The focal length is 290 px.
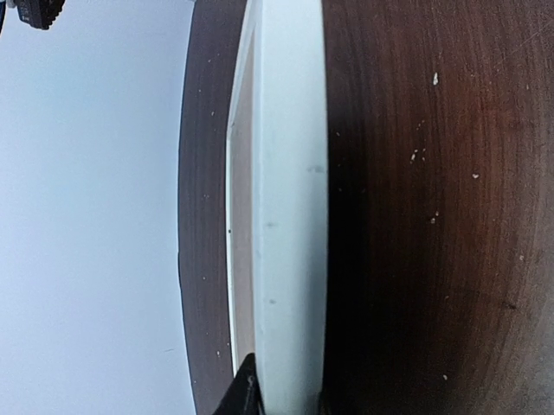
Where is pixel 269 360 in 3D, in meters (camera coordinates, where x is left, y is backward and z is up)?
(0.004, -0.070, -0.038)

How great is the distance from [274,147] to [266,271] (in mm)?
31

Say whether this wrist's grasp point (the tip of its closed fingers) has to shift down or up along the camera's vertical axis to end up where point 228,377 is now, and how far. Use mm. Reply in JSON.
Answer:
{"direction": "down", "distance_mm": 229}

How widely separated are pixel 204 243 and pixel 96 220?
0.820 feet

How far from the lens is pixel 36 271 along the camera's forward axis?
1.415ft

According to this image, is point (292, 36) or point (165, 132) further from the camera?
point (165, 132)

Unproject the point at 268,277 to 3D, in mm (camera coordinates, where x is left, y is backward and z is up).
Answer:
(4, -72, -16)

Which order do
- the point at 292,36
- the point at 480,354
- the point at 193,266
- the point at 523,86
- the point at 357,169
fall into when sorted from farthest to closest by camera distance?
1. the point at 193,266
2. the point at 357,169
3. the point at 480,354
4. the point at 523,86
5. the point at 292,36

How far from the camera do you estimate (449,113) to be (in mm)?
173

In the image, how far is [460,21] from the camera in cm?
15.3

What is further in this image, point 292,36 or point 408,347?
point 408,347

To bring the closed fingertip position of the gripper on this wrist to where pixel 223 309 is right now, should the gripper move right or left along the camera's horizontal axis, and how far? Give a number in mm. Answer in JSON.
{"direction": "left", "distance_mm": 98}

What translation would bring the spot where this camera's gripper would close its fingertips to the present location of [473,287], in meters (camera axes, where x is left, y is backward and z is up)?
(-0.127, -0.072, 0.005)

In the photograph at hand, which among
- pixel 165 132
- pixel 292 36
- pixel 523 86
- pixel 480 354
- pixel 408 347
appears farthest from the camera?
pixel 165 132

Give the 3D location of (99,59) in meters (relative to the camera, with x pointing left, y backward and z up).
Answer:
(0.389, -0.469, 0.332)

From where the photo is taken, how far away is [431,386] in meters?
0.184

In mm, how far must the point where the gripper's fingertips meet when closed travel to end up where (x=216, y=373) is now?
483

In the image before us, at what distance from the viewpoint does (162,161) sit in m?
0.582

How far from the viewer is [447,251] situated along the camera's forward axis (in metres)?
0.181

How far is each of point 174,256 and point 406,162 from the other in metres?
0.547

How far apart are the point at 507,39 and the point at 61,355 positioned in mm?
832

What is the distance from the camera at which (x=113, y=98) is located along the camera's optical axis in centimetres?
50.3

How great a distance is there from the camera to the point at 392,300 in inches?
8.49

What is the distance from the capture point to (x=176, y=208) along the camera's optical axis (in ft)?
2.005

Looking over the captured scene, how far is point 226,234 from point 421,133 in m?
0.305

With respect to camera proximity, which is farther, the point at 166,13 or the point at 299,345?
the point at 166,13
